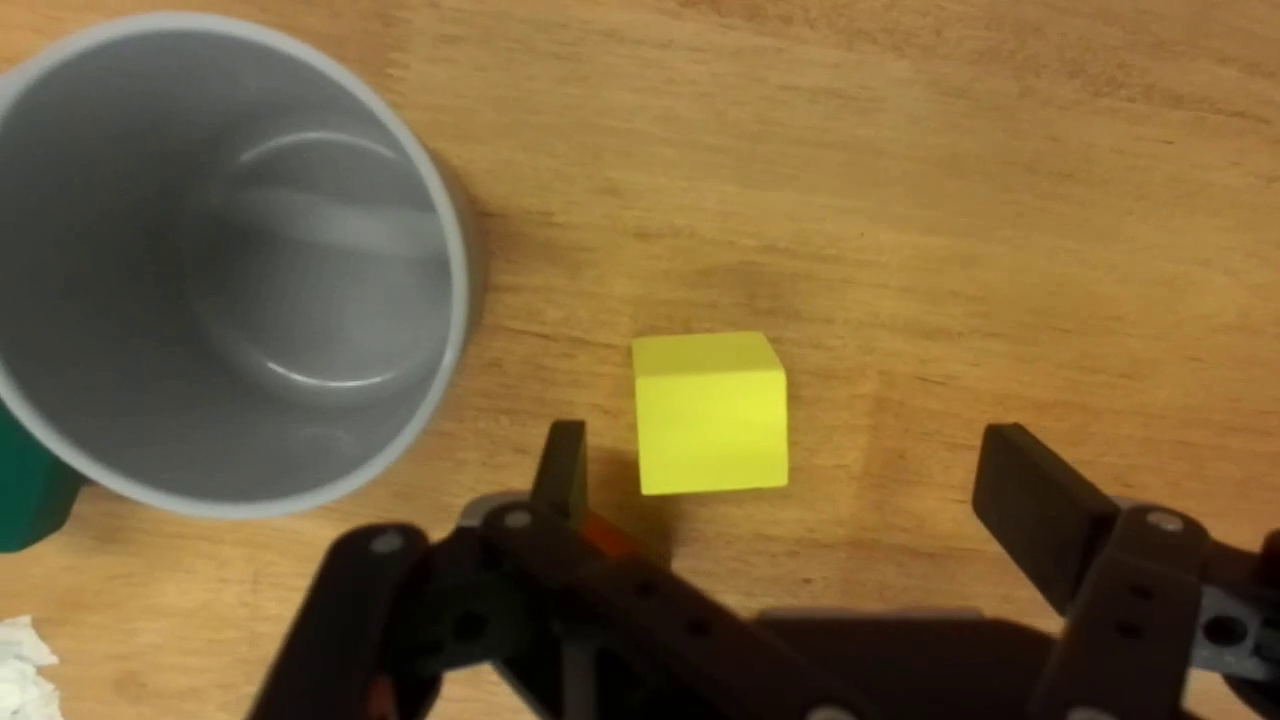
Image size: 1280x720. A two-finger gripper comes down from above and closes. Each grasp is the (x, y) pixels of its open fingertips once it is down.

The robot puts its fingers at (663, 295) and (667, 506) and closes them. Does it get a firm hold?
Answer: Yes

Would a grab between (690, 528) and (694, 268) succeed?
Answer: Yes

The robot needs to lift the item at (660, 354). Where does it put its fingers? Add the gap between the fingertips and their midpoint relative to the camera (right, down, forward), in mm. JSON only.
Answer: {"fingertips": [[588, 406], [807, 397]], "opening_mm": 55, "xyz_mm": [14, 9, 185]}

